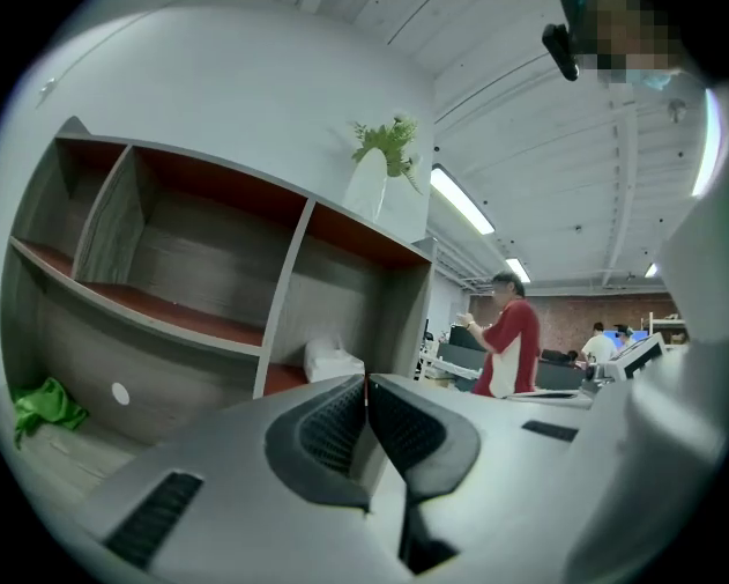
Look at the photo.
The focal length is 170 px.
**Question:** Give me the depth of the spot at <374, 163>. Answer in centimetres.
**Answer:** Somewhere near 30.4 centimetres.

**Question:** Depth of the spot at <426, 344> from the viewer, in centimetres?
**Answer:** 270.4 centimetres, roughly.

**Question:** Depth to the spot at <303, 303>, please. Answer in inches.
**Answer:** Somewhere near 13.1 inches.

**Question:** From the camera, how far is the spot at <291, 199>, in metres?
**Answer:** I'd estimate 0.218 metres.

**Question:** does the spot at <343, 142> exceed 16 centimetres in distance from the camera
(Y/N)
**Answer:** Y

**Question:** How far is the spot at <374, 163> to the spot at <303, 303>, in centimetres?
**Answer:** Roughly 31.7 centimetres in a straight line.

